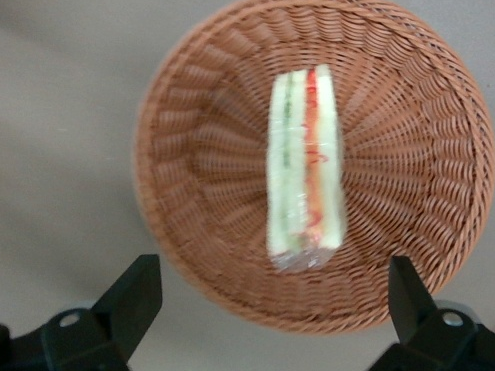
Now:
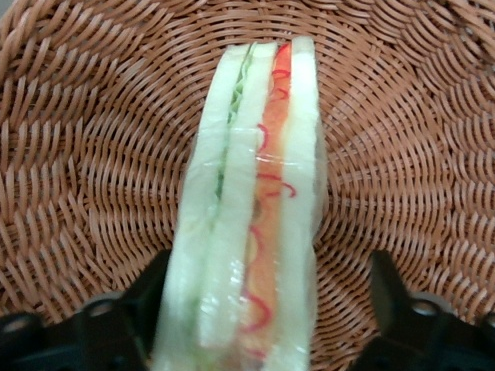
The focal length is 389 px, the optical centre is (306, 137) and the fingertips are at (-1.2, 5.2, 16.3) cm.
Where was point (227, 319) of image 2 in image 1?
[300, 221]
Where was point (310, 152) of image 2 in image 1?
[333, 136]
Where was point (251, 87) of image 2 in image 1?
[295, 101]
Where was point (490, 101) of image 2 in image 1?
[442, 90]
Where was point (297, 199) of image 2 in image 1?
[328, 163]
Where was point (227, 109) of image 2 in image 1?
[283, 116]
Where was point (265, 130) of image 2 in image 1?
[306, 127]
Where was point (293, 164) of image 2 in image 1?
[324, 144]
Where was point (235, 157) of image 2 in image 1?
[292, 144]
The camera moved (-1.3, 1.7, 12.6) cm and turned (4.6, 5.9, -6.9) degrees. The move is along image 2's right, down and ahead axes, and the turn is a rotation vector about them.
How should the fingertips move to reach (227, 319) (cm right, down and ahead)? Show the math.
Same point in image 1: (300, 221)
Lens distortion: small
Corrected for the turn = (300, 221) rotated by (-4.6, -5.9, 6.9) degrees = (247, 251)
Shift in y = 251 - 319 = -68 px
Pixels from centre = 251 - 137 = 114 px
Depth = (focal length * move down - pixels from centre * move ahead) / shift = (389 * 1.7 - 114 * 12.6) / (-68) = (661.3 - 1436.4) / (-68) = -775.1 / (-68) = 11.4 cm
Right of the camera = (x - centre x) * depth / focal length = (227 - 306) * 11.4 / 389 = -2.3 cm
Down from the camera = (y - centre y) * depth / focal length = (319 - 137) * 11.4 / 389 = 5.3 cm
From the fingertips = (right, down, depth) - fingertips = (-2.3, 5.3, 11.4) - (-1.2, 5.2, 16.3) = (-1.1, 0.1, -4.9) cm
Would closing now pinch that exact spot? maybe
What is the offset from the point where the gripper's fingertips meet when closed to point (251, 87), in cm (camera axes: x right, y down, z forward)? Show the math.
Same point in image 1: (295, 101)
Lens distortion: small
Corrected for the turn = (295, 101) rotated by (-4.6, -5.9, 6.9) degrees = (257, 129)
Shift in y = 129 - 87 = 42 px
Pixels from centre = 129 - 137 = -8 px
Depth = (focal length * move down - pixels from centre * move ahead) / shift = (389 * 1.7 - (-8) * 12.6) / 42 = (661.3 - (-100.8)) / 42 = 762.1 / 42 = 18.1 cm
Right of the camera = (x - centre x) * depth / focal length = (251 - 306) * 18.1 / 389 = -2.6 cm
Down from the camera = (y - centre y) * depth / focal length = (87 - 137) * 18.1 / 389 = -2.3 cm
From the fingertips = (right, down, depth) - fingertips = (-2.6, -2.3, 18.1) - (-1.2, 5.2, 16.3) = (-1.4, -7.5, 1.8) cm
Would closing now pinch that exact spot? no
